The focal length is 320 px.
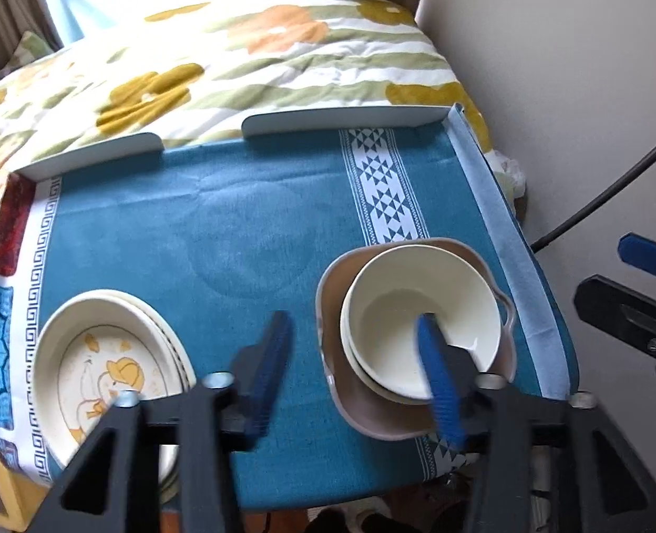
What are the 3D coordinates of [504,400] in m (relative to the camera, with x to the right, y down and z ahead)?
(0.045, 0.036, 0.070)

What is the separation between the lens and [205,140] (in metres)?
0.576

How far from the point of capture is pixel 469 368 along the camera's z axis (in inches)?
3.40

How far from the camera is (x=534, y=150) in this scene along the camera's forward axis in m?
0.630

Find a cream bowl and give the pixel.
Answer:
(408,320)

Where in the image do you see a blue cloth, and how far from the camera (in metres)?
(249,231), 0.320 metres

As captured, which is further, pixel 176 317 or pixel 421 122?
pixel 421 122

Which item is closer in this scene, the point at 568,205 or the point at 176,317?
the point at 176,317

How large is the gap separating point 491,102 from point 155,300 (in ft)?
3.015

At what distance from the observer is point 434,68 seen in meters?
0.710

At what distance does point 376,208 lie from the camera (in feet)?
1.108

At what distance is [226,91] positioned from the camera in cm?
62.2

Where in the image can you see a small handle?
(509,310)

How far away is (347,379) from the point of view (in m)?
0.214

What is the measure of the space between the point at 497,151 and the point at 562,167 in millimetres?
247

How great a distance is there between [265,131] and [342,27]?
0.672 metres

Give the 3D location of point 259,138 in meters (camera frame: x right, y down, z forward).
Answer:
(-0.083, -0.151, 0.358)

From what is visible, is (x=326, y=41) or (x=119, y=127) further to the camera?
(x=326, y=41)

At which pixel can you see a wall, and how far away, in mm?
[591, 73], 392 mm

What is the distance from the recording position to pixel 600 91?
39.0 cm

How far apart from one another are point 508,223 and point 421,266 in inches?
5.55
